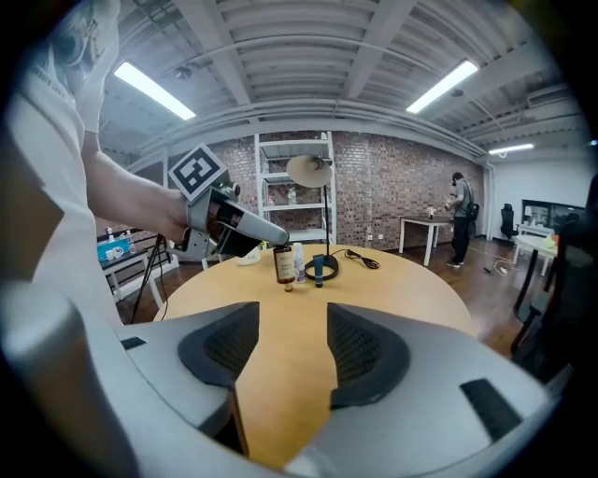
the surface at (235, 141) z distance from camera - 223.9cm
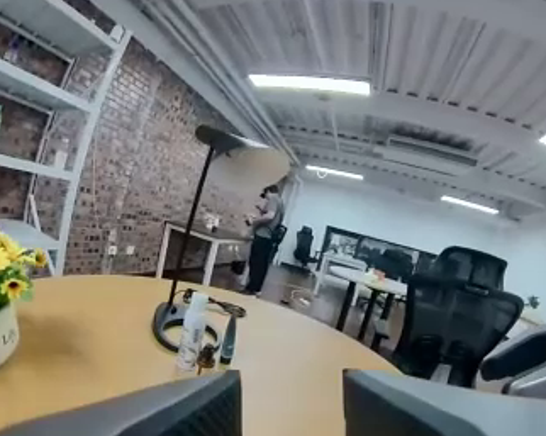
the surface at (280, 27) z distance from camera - 237.0cm
